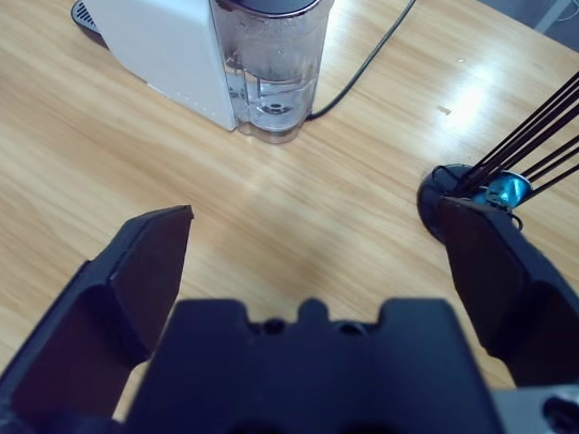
How far from the camera would you say the surface at [496, 84] is in mm? Roughly is fine.
431
What depth would a depth sensor at the camera report for the surface at [193, 186] in mm? Roughly is fine.
362
Give the depth of the surface at [200, 126] relative to the camera. (Unit: mm) Roughly is fine.
390
